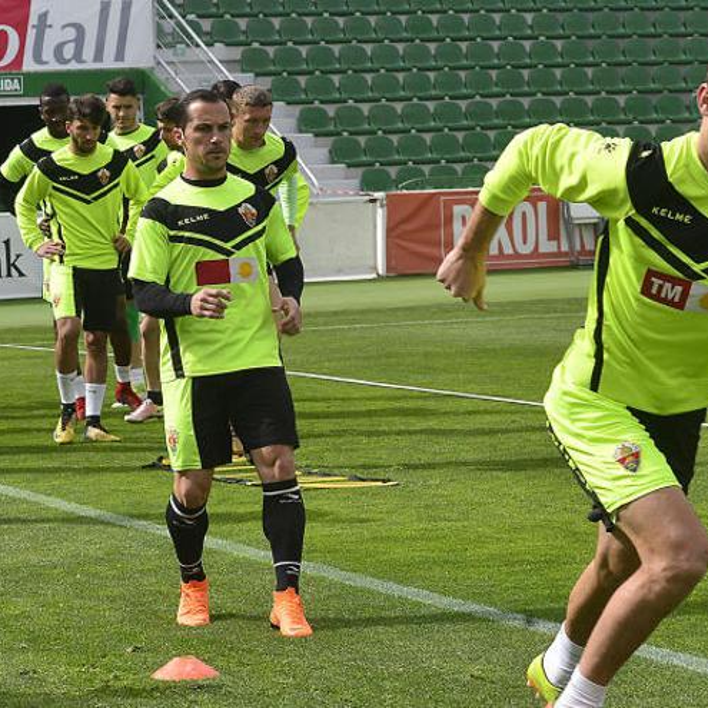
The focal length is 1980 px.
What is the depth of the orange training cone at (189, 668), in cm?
656.2
